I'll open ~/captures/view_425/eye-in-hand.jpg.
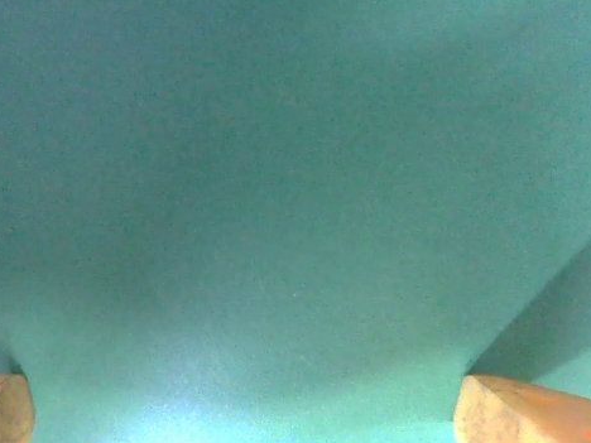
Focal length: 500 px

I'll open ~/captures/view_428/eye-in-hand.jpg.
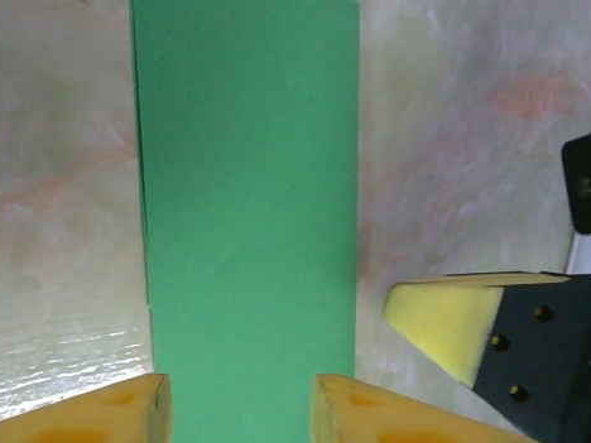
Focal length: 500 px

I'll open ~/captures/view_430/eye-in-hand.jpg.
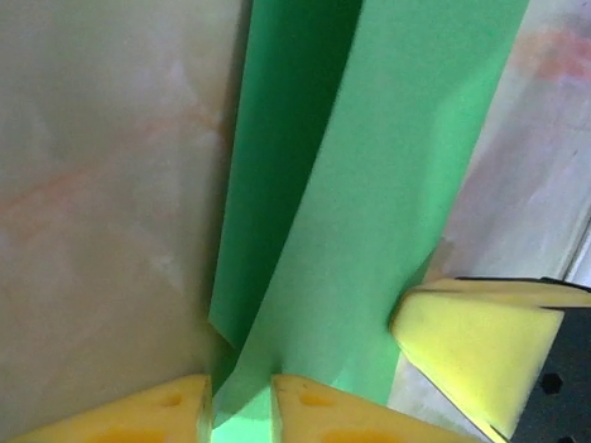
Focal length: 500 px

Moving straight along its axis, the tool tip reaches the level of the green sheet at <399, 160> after 3.9 centimeters.
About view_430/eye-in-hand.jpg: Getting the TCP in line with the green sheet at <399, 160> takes 3.7 centimeters right and 2.6 centimeters up.
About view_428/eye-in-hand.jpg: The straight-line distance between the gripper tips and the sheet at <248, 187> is 8.4 centimeters.
